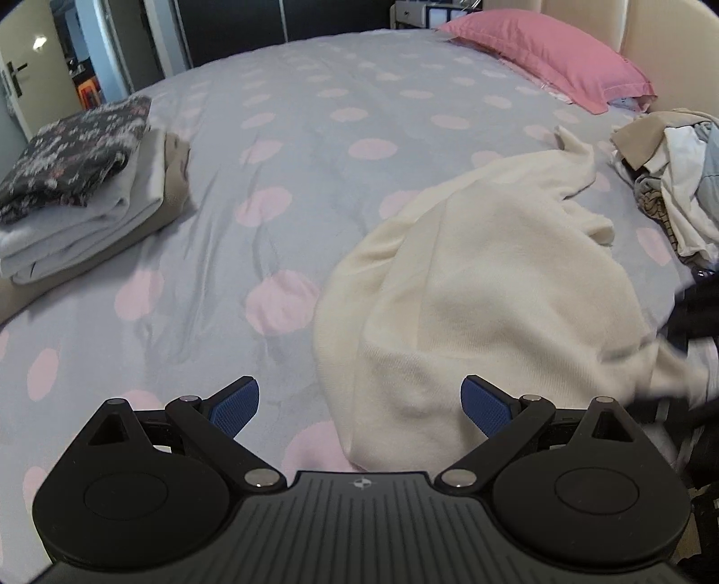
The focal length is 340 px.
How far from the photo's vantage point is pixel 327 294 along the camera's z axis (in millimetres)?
271

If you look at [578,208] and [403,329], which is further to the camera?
[578,208]

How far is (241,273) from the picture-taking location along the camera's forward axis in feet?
1.07

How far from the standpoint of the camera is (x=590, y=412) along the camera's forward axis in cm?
7.7

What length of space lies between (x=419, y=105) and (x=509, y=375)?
23.14 inches

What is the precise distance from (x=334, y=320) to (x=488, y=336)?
0.12 meters

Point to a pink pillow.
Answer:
(553, 59)

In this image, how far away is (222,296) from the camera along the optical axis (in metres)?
0.31

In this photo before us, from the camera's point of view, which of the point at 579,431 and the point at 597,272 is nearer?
the point at 579,431

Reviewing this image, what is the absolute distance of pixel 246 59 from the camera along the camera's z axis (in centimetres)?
100.8

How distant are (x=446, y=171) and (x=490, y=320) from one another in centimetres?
30.4

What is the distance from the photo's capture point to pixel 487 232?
0.23 meters

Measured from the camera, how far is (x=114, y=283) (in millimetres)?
332

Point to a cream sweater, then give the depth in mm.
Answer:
(485, 288), 194 mm

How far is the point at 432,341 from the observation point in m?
0.20

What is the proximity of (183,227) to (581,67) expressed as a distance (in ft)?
3.50

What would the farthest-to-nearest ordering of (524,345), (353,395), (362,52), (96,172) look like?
(362,52) → (96,172) → (353,395) → (524,345)

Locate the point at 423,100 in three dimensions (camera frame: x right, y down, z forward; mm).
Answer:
(128, -409, 594)

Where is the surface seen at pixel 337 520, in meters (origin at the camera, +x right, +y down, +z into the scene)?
(-0.004, 0.039, 0.050)
